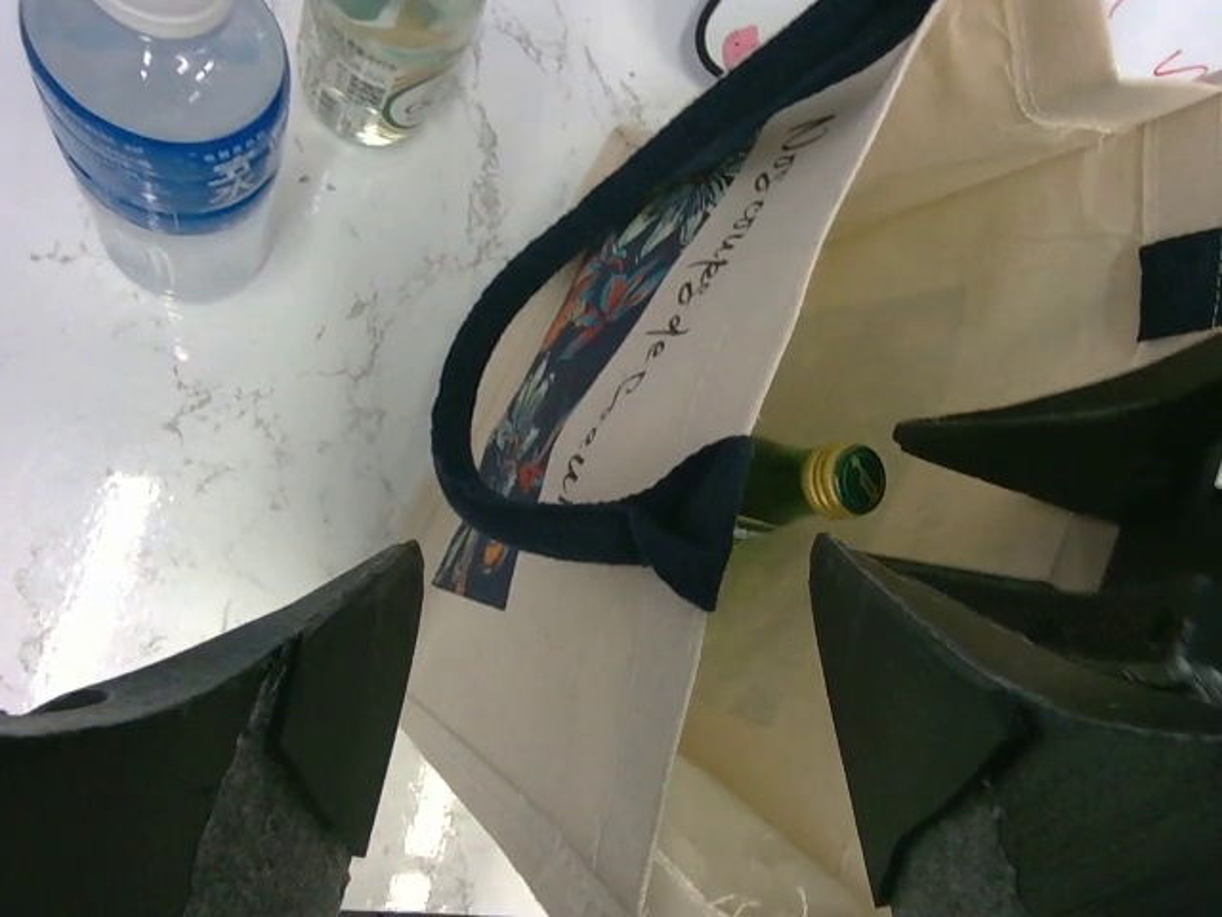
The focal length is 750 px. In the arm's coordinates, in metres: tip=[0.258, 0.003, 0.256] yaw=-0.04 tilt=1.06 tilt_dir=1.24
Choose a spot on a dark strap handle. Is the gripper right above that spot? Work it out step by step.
Dark strap handle: pixel (673, 526)
Going straight down, the gripper lands at: (580, 554)
Offset right in the picture ≈ 0.011 m
Offset up in the picture ≈ 0.006 m
Picture right, in the arm's axes = (cos(yaw), sin(yaw)) = (cos(-0.04), sin(-0.04)) = (0.999, -0.040)
Picture up, in the arm's axes = (-sin(yaw), cos(yaw)) = (0.040, 0.999)
Move = offset right × picture right + offset up × picture up = 0.011 × (0.999, -0.040) + 0.006 × (0.040, 0.999) = (0.011, 0.006) m
Target = tip + move = (0.258, 0.003) + (0.011, 0.006) = (0.269, 0.009) m
Length of the move = √(0.011² + 0.006²) = 0.013 m
Lined up (within 0.02 m)? 0.013 < 0.02, so yes
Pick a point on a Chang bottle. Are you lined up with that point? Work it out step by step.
Chang bottle: pixel (833, 482)
Going straight down, the gripper lands at: (580, 554)
Offset right in the picture ≈ 0.119 m
Offset up in the picture ≈ 0.024 m
Picture right, in the arm's axes = (cos(yaw), sin(yaw)) = (cos(-0.04), sin(-0.04)) = (0.999, -0.040)
Picture up, in the arm's axes = (-sin(yaw), cos(yaw)) = (0.040, 0.999)
Move = offset right × picture right + offset up × picture up = 0.119 × (0.999, -0.040) + 0.024 × (0.040, 0.999) = (0.120, 0.019) m
Target = tip + move = (0.258, 0.003) + (0.120, 0.019) = (0.378, 0.022) m
Length of the move = √(0.120² + 0.019²) = 0.121 m
Lined up (within 0.02 m)? 0.121 ≥ 0.02, so no
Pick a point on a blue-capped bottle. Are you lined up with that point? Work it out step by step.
Blue-capped bottle: pixel (163, 94)
Going straight down, the gripper lands at: (580, 554)
Offset right in the picture ≈ -0.090 m
Offset up in the picture ≈ 0.114 m
Picture right, in the arm's axes = (cos(yaw), sin(yaw)) = (cos(-0.04), sin(-0.04)) = (0.999, -0.040)
Picture up, in the arm's axes = (-sin(yaw), cos(yaw)) = (0.040, 0.999)
Move = offset right × picture right + offset up × picture up = -0.090 × (0.999, -0.040) + 0.114 × (0.040, 0.999) = (-0.085, 0.117) m
Target = tip + move = (0.258, 0.003) + (-0.085, 0.117) = (0.173, 0.120) m
Length of the move = √((-0.085)² + 0.117²) = 0.145 m
Lined up (within 0.02 m)? 0.145 ≥ 0.02, so no
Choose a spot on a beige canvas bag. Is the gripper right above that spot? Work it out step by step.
Beige canvas bag: pixel (951, 218)
Going straight down, the gripper lands at: (580, 554)
Offset right in the picture ≈ 0.230 m
Offset up in the picture ≈ 0.157 m
Picture right, in the arm's axes = (cos(yaw), sin(yaw)) = (cos(-0.04), sin(-0.04)) = (0.999, -0.040)
Picture up, in the arm's axes = (-sin(yaw), cos(yaw)) = (0.040, 0.999)
Move = offset right × picture right + offset up × picture up = 0.230 × (0.999, -0.040) + 0.157 × (0.040, 0.999) = (0.236, 0.148) m
Target = tip + move = (0.258, 0.003) + (0.236, 0.148) = (0.494, 0.151) m
Length of the move = √(0.236² + 0.148²) = 0.279 m
Lined up (within 0.02 m)? 0.279 ≥ 0.02, so no
